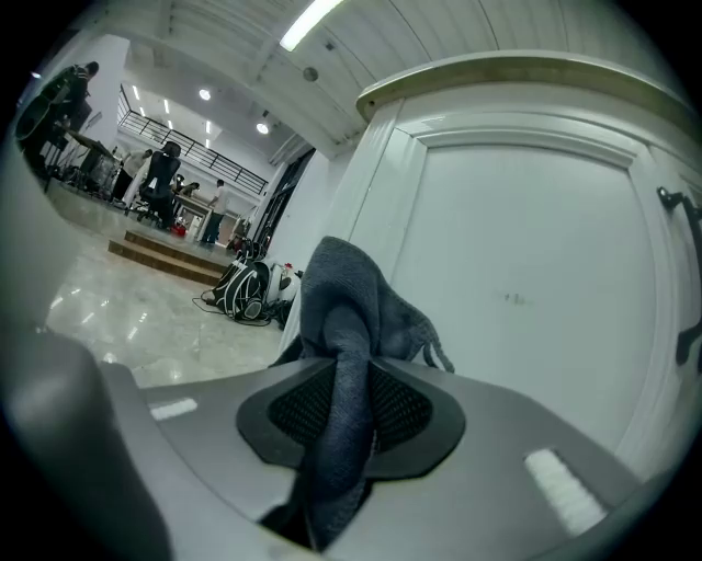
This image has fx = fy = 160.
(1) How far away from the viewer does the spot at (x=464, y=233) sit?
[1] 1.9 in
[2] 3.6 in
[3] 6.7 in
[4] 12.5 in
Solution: 2
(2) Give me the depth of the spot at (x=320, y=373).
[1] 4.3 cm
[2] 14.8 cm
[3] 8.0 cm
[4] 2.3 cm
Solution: 3
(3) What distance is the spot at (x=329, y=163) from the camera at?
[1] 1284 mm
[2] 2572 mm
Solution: 2
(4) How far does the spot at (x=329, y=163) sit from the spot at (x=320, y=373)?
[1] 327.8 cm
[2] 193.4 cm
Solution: 1
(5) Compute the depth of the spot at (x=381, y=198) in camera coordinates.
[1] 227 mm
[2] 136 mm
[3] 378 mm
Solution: 2
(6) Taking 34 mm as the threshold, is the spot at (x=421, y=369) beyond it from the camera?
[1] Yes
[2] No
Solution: 1
